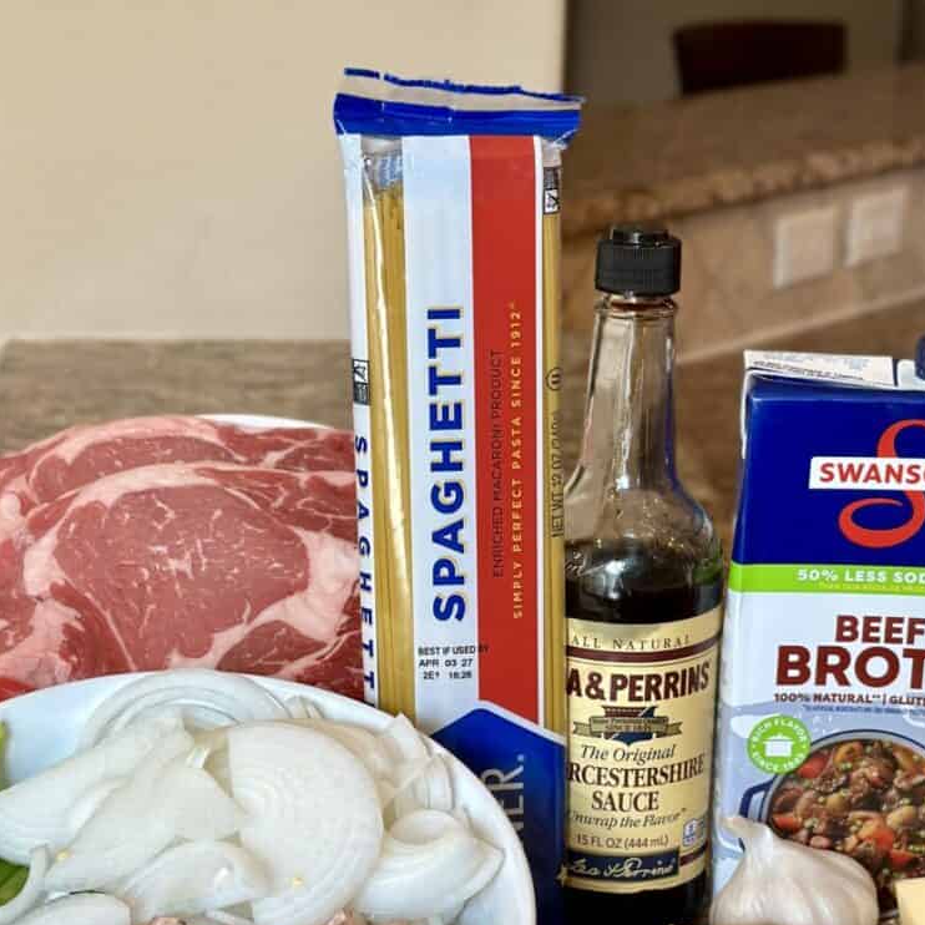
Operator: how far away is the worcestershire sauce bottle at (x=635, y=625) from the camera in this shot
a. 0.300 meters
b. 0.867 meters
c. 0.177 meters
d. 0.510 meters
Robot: b
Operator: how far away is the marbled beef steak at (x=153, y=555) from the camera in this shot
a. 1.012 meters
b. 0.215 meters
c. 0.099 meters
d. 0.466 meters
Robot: a
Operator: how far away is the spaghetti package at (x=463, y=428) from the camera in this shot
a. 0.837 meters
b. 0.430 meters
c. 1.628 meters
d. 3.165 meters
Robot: a
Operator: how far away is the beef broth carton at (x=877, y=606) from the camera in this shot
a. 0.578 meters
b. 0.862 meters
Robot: b
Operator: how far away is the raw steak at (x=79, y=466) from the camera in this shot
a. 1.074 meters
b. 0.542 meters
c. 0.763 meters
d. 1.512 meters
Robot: a
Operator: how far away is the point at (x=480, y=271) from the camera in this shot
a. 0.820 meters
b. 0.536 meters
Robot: a
